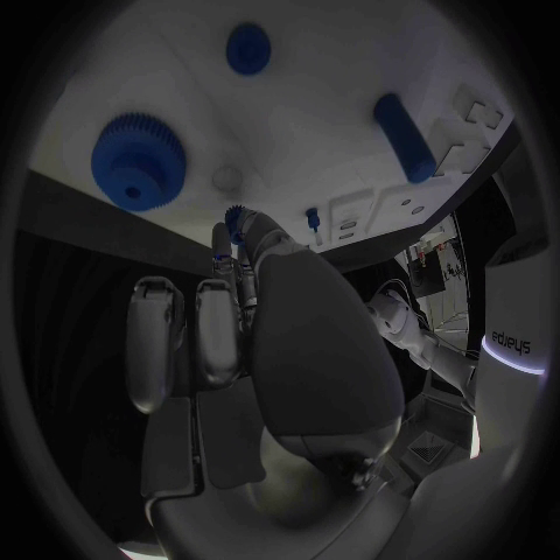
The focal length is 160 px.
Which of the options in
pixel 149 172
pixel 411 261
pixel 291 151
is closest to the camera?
pixel 149 172

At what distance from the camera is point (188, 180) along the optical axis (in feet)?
0.312

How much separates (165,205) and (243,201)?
7.1 cm

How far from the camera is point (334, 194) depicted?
14.7cm

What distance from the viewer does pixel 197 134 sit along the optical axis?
0.222 feet

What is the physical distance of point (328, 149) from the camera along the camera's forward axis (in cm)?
8.0

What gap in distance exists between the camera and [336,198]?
154 mm

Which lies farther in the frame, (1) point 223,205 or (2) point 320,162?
(1) point 223,205

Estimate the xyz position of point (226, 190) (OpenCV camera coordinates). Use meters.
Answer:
(-0.041, -0.058, 0.117)

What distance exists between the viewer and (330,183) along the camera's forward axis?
0.132m

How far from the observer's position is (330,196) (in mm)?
150

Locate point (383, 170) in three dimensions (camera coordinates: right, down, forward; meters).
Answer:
(0.103, -0.084, 0.116)

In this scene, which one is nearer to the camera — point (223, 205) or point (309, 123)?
point (309, 123)

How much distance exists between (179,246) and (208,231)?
0.054 meters

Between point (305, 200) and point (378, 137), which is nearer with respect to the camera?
point (378, 137)

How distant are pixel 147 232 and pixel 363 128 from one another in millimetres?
205

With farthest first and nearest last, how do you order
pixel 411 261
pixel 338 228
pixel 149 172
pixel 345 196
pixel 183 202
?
1. pixel 411 261
2. pixel 338 228
3. pixel 345 196
4. pixel 183 202
5. pixel 149 172

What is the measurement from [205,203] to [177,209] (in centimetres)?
2.7

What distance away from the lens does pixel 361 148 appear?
79 millimetres

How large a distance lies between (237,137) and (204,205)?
7.5 centimetres

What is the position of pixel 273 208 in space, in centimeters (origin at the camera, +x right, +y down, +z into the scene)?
(-0.3, -5.8, 15.4)

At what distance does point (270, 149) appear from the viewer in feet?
0.254

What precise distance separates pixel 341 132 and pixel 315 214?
0.325 feet
